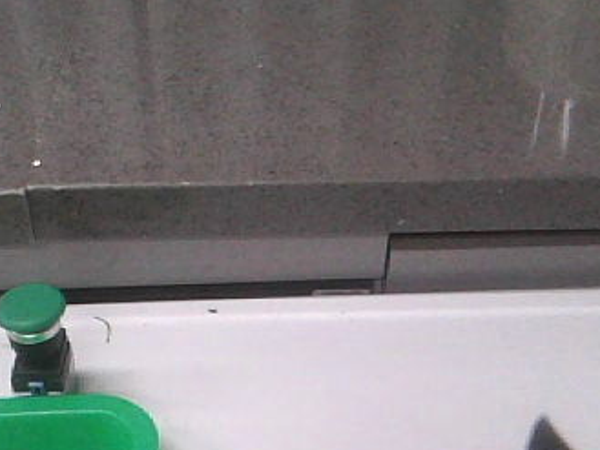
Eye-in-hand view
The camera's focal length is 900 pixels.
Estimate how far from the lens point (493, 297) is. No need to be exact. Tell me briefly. In this image, the depth of point (493, 297) is roughly 61 centimeters.
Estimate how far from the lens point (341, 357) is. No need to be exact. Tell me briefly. In this image, the depth of point (341, 357) is roughly 56 centimeters.
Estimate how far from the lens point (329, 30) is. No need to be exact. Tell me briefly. In this image, the depth of point (329, 30) is roughly 74 centimeters.
